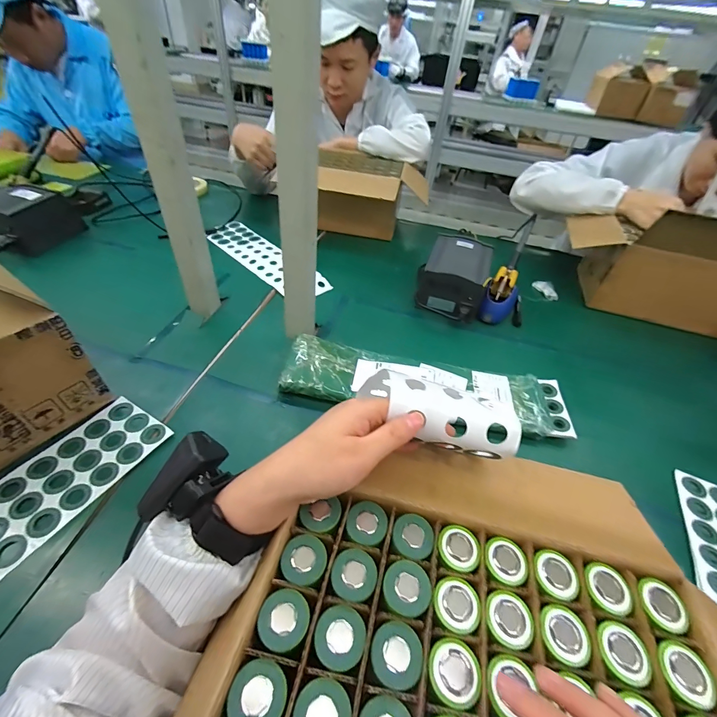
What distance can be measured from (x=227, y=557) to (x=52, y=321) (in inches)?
13.88

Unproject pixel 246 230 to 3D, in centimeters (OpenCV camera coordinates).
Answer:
(-30.4, -34.7, 93.0)

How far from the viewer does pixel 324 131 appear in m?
1.076

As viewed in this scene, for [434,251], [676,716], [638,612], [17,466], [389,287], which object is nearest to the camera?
[676,716]

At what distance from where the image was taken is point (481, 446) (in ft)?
0.919

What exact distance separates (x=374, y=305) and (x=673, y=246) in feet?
1.904

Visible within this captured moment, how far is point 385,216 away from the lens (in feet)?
2.924

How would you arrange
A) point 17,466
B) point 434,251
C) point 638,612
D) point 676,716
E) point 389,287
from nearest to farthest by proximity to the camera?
1. point 676,716
2. point 638,612
3. point 17,466
4. point 434,251
5. point 389,287

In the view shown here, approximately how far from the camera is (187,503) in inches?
9.73

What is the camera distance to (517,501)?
295 millimetres

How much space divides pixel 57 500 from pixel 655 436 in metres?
0.892

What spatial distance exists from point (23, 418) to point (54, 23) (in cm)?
142.3

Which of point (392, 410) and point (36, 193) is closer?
point (392, 410)

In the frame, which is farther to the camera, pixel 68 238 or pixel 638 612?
pixel 68 238

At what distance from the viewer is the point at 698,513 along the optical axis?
18.22 inches

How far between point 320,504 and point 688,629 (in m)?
0.275

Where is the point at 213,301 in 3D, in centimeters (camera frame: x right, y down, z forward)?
(-27.5, -10.9, 65.3)

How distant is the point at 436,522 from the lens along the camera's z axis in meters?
0.278

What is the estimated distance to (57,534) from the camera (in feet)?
1.231

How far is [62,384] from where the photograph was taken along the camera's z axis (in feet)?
1.416

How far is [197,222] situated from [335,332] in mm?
293

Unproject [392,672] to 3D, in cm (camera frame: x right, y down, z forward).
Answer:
(2.1, 19.4, 21.2)

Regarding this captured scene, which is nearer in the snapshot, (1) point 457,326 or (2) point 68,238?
(1) point 457,326
